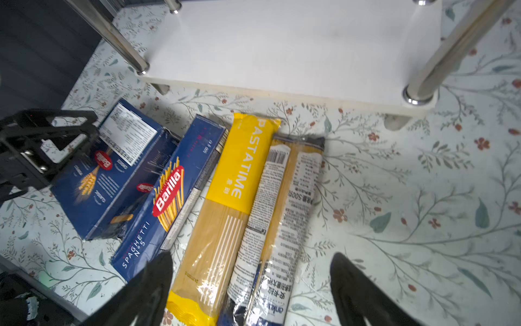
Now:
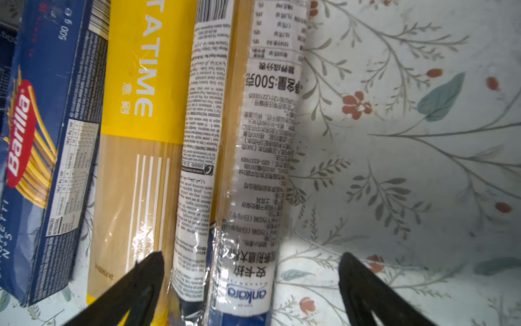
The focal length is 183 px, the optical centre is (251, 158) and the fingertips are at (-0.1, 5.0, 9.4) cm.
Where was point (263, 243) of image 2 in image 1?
[285, 278]
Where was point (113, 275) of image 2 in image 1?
[197, 279]
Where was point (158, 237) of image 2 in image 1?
[227, 263]
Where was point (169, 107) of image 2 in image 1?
[248, 195]
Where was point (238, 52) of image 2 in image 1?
[286, 180]
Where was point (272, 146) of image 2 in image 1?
[296, 227]
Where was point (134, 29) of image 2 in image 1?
[239, 156]
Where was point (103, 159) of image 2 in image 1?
[204, 212]
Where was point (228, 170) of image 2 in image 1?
[273, 234]
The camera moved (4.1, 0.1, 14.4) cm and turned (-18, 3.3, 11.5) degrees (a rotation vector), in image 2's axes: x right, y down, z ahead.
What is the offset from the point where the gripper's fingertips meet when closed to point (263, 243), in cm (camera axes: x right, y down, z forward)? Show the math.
Same point in image 1: (285, 278)
Lens distortion: small, but non-square pixels can throw off triangulation
Depth ≈ 12.0 cm
Right of the camera ≈ 0.8 cm
Down from the camera ≈ 5.2 cm
From the fingertips = (right, down, depth) − fingertips = (0.8, 5.2, 12.0) − (-0.1, 5.0, 9.4) = (0.9, 0.2, 2.6) cm
Between the fingers? no
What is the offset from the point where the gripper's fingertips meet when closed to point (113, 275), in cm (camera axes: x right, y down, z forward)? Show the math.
Same point in image 1: (197, 279)
Lens distortion: small
Without the rotation = (197, 279) rotated by (18, -3.3, -11.5) degrees = (211, 218)
Shift in x = 211 − 113 = 98 px
Pixels from centre = 211 − 251 = -40 px
Depth = (focal length × move right − pixels from centre × move ahead) / shift = (183 × 4.1 − (-40) × 14.4) / 98 = (750.3 − (-576)) / 98 = 1326.3 / 98 = 13.5 cm
Right of the camera ≈ -10.2 cm
Down from the camera ≈ 8.0 cm
From the fingertips = (right, down, depth) − fingertips = (-10.2, 8.0, 13.5) − (-0.1, 5.0, 9.4) = (-10.1, 3.0, 4.1) cm
Between the fingers? no
